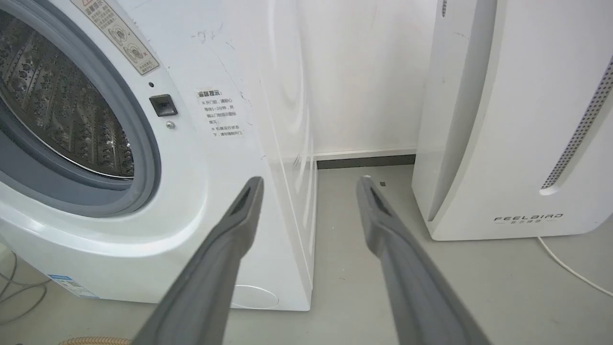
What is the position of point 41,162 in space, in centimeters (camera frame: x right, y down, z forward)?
(-46.9, -1.4, 39.4)

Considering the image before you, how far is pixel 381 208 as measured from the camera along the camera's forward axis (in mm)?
95

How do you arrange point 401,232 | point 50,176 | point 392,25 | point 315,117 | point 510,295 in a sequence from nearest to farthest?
point 401,232 < point 50,176 < point 510,295 < point 392,25 < point 315,117

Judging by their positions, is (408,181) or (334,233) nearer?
(334,233)

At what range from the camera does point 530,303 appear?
46.4cm

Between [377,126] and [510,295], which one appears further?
[377,126]

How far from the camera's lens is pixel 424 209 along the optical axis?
0.62m

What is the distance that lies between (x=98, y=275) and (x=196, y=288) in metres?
0.61

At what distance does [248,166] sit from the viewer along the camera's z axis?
0.26 metres

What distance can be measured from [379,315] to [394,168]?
0.49 meters

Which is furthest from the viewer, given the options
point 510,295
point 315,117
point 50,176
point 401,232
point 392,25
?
point 315,117

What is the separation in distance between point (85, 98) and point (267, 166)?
58.6 cm

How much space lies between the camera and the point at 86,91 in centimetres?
54.0

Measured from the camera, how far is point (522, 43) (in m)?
0.30

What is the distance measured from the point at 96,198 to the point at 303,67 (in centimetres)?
54.3

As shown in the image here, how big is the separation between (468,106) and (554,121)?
127 millimetres

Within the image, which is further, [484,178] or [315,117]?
[315,117]

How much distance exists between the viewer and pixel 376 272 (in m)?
0.56

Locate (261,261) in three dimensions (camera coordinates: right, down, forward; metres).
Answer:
(-0.072, 0.146, 0.378)

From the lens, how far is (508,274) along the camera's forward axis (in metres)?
0.52

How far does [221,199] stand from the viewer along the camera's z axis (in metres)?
0.29

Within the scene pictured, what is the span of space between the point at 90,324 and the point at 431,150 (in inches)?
36.43

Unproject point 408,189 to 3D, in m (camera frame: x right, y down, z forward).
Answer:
(0.327, 0.062, 0.752)
